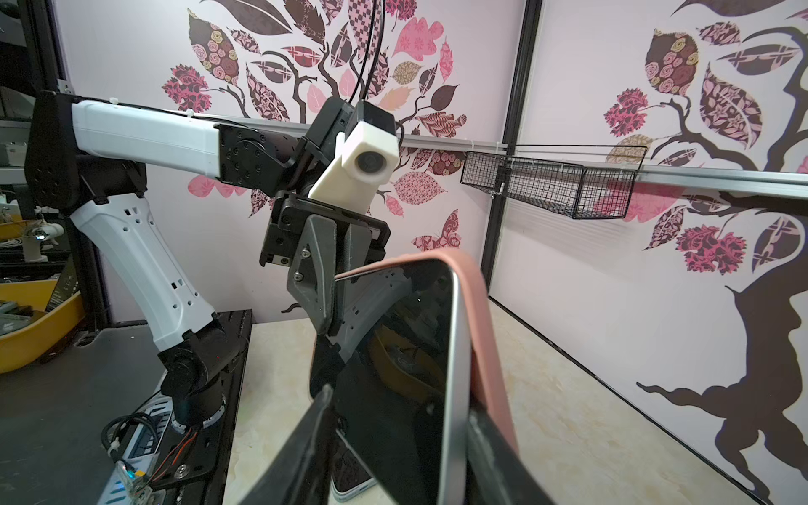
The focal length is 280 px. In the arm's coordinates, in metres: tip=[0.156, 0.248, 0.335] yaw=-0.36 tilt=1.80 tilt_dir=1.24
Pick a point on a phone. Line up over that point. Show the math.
Phone: pixel (407, 349)
Spot straight below the gripper: (395, 404)
Offset right in the picture ≈ 0.002 m
Offset up in the picture ≈ 0.006 m
Picture right, in the arm's axes = (cos(yaw), sin(yaw)) = (cos(-0.36), sin(-0.36)) = (0.936, -0.352)
Picture up, in the arm's axes = (-sin(yaw), cos(yaw)) = (0.352, 0.936)
Move = offset right × picture right + offset up × picture up = 0.002 × (0.936, -0.352) + 0.006 × (0.352, 0.936) = (0.004, 0.005) m
Goal = tip + move = (0.156, 0.248) + (0.004, 0.005) = (0.160, 0.253) m
Distance to move = √(0.004² + 0.005²) = 0.006 m
Lined up before the move (within 0.02 m)? 0.006 < 0.02, so yes
